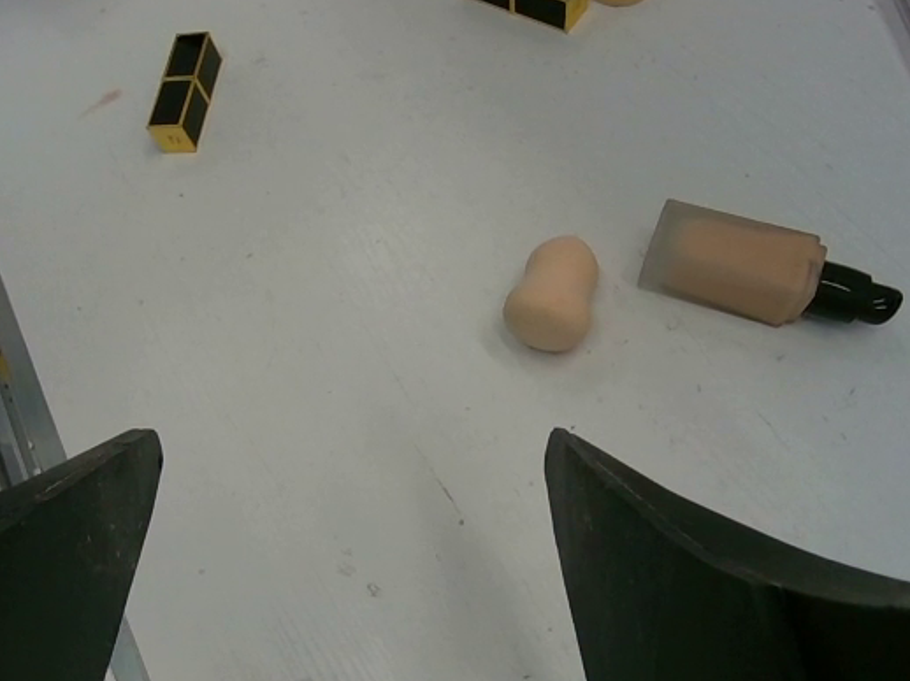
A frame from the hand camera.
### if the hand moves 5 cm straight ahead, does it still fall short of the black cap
yes

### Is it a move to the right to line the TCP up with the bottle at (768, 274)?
yes

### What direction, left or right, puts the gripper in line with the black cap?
right

